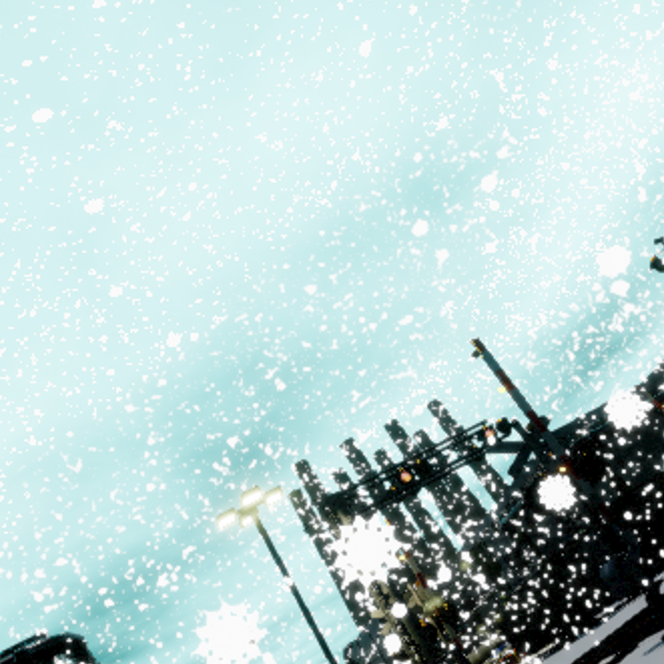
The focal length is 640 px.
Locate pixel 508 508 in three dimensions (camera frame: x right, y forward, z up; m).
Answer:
(14.53, 51.57, -14.62)

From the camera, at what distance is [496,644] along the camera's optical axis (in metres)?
74.4

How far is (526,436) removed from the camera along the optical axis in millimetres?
14331

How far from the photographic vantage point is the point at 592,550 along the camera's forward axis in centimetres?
4536

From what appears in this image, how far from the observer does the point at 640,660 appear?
1158 centimetres

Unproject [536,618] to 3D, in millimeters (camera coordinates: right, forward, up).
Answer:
(13422, 40842, -18859)

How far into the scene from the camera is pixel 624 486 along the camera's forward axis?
136 feet

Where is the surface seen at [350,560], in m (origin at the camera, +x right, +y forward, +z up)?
(0.03, 1.12, -0.41)

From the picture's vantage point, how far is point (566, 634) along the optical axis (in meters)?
38.8

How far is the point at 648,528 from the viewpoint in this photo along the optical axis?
1487 inches

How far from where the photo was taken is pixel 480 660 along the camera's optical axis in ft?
240

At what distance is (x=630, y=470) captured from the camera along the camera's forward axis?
43.1m
